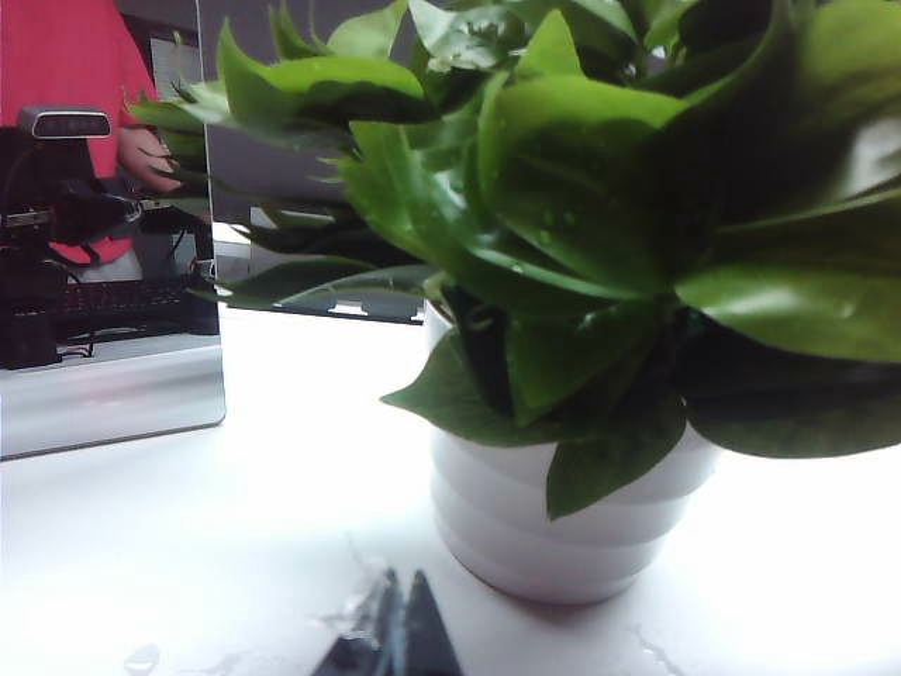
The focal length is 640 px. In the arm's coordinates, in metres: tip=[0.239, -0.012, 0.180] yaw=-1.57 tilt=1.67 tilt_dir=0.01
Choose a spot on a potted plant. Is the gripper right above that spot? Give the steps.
Potted plant: at (563, 326)
Spot straight below the gripper: below the image
Gap right in the image ≈ 0.034 m
Gap up in the image ≈ 0.085 m
Image right, in the arm's axes = (cos(yaw), sin(yaw)) = (cos(-1.57), sin(-1.57)) = (0.001, -1.000)
Image up, in the arm's axes = (-sin(yaw), cos(yaw)) = (1.000, 0.001)
Move = gap right × image right + gap up × image up = 0.034 × (0.001, -1.000) + 0.085 × (1.000, 0.001) = (0.085, -0.034) m
Target = tip + move = (0.239, -0.012) + (0.085, -0.034) = (0.324, -0.046) m
Distance to move = √(0.085² + (-0.034)²) = 0.092 m
Lined up (within 0.02 m)? 0.092 ≥ 0.02, so no
